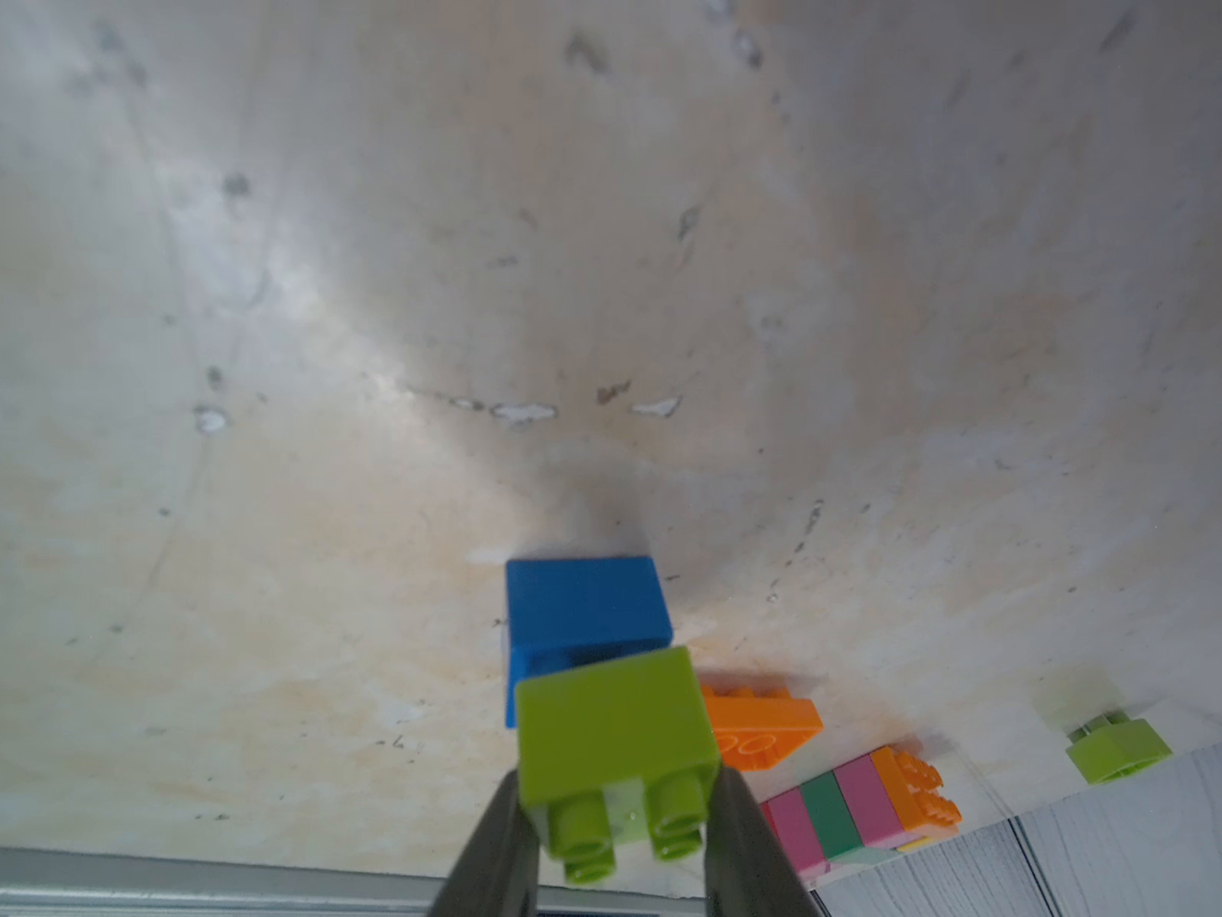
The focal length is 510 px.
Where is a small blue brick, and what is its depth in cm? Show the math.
Position in the image: (587, 609)
Edge pixels: (509, 644), (671, 639)
Size in the image = sqrt((671 - 509)^2 + (644 - 639)^2) = 162 px
Actual size: about 3.1 cm
Distance from the camera = focal length * actual size / size in the image = 510 * 3.1 / 162 = 9.8 cm
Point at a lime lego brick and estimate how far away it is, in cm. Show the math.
Position in the image: (618, 746)
Edge pixels: (519, 789), (716, 744)
Size in the image = sqrt((716 - 519)^2 + (789 - 744)^2) = 202 px
Actual size: about 3.1 cm
Distance from the camera = focal length * actual size / size in the image = 510 * 3.1 / 202 = 7.8 cm
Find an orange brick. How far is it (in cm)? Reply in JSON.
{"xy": [766, 724], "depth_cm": 16.4}
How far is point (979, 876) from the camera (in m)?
0.518
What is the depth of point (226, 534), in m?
0.086
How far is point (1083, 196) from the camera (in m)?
0.077
